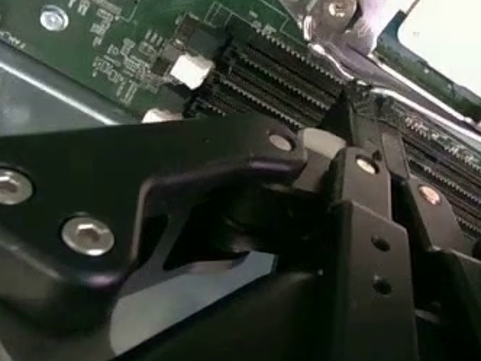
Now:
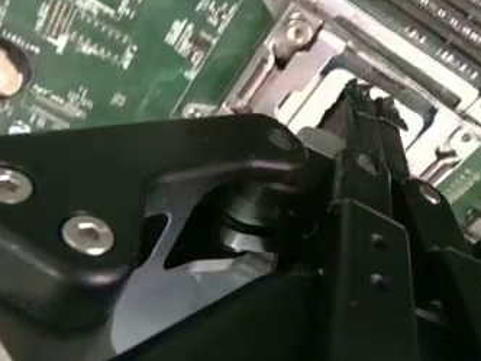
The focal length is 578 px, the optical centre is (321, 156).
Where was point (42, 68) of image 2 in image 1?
out of view
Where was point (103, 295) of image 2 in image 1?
on the gripper
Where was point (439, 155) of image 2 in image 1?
out of view
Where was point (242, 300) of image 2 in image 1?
on the gripper
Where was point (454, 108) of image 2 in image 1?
out of view
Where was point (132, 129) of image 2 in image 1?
on the gripper
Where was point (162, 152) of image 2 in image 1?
on the gripper
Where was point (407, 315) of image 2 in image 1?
on the gripper
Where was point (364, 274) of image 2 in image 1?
on the gripper
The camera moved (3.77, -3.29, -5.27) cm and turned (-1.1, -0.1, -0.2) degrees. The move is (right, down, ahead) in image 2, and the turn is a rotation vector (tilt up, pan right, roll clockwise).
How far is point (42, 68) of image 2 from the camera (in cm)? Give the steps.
Same point in image 1: out of view, so can't triangulate
Estimated depth ≈ 20.1 cm
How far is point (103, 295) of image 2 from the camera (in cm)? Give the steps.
Same point in image 1: it moves with the camera, so can't triangulate
Estimated depth ≈ 6.8 cm
